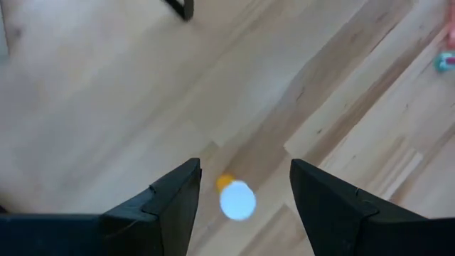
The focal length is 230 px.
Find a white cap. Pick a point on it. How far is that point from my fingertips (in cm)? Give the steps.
Where the fingertips would meet: pixel (250, 170), depth ≈ 11.0 cm
White cap: pixel (237, 198), depth ≈ 16.7 cm
Ahead = object depth − fingertip depth = 16.7 − 11.0 = 5.7 cm
Right of the fingertips ≈ -0.4 cm
Down from the fingertips ≈ 3.1 cm
Straight-line distance = √(ahead² + right² + down²) = √(5.7² + (-0.4)² + 3.1²) = 6.5 cm
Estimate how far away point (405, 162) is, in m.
0.259
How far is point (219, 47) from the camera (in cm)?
22.8
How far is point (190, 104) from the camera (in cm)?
22.2
